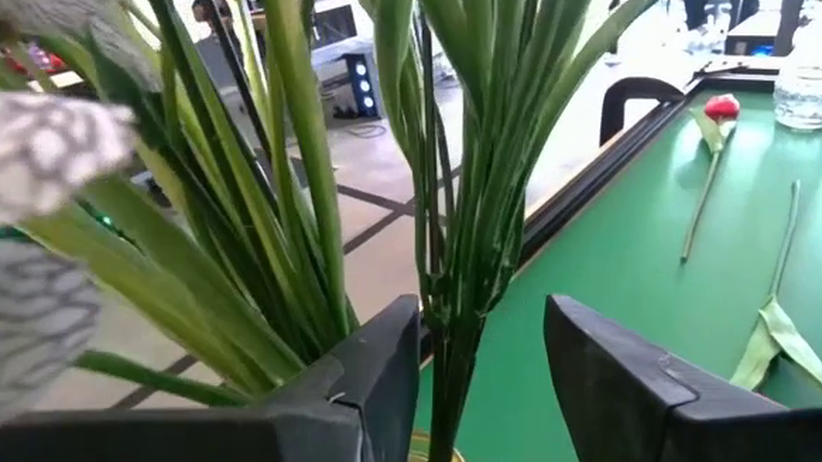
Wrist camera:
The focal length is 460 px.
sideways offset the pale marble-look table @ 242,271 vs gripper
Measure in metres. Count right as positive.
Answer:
Not found
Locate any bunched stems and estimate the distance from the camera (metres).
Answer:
456,290, 0.100 m
